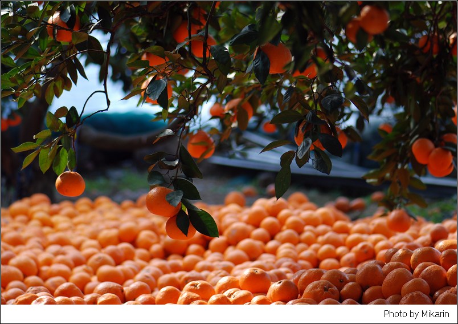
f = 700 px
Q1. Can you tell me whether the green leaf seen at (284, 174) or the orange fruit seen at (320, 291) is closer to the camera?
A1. the green leaf

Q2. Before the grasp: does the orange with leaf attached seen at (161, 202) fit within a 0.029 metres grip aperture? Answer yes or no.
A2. no

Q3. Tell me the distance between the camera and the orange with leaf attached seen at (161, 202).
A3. 1.34 metres

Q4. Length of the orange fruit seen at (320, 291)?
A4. 0.08 metres

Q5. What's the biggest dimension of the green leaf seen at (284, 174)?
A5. 0.09 metres

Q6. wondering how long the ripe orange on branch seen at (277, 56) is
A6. 0.06 metres

